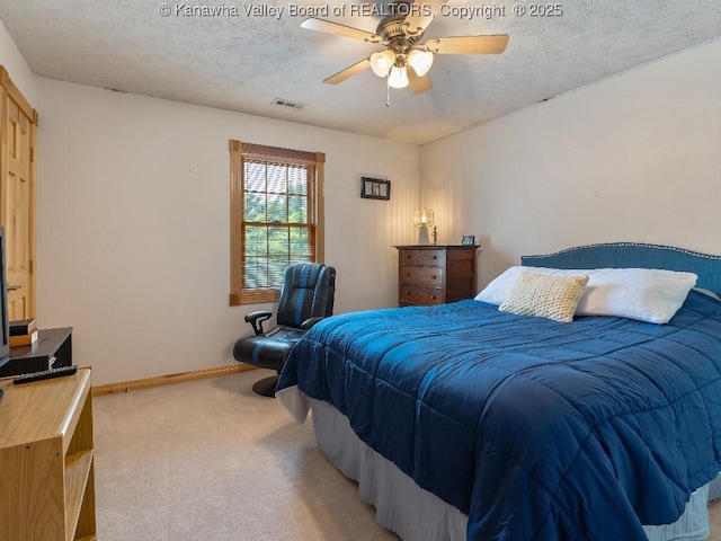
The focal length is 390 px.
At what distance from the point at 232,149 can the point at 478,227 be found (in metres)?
2.59

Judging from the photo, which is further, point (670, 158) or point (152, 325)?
point (152, 325)

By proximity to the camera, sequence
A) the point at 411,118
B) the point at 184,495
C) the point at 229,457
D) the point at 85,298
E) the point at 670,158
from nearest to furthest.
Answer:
the point at 184,495 → the point at 229,457 → the point at 670,158 → the point at 85,298 → the point at 411,118

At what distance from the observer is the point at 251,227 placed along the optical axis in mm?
3893

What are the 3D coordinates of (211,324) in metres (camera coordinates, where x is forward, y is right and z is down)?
(3.67, -1.41, 0.51)

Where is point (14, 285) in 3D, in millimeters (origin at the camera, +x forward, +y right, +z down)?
(2469, -2203, 97)

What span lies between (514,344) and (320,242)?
279 cm

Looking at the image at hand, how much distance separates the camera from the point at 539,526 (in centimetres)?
95

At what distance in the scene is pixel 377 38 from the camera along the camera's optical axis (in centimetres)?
201

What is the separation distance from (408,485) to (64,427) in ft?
3.90

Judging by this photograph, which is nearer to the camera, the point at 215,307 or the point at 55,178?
the point at 55,178

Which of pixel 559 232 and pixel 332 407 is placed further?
pixel 559 232

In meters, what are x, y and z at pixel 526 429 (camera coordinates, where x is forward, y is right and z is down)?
(1.03, 0.44, 0.42)

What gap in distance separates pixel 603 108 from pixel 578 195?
0.67 metres

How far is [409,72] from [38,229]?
2.96 meters

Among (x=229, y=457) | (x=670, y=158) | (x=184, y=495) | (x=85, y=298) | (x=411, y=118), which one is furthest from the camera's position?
(x=411, y=118)

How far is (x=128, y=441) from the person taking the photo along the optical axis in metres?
2.44

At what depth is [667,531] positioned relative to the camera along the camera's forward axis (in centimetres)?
142

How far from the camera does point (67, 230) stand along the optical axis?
3.08 meters

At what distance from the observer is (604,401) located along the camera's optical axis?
3.69ft

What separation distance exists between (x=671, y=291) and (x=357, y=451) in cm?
199

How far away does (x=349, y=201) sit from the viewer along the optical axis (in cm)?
435

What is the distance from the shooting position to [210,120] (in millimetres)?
3609
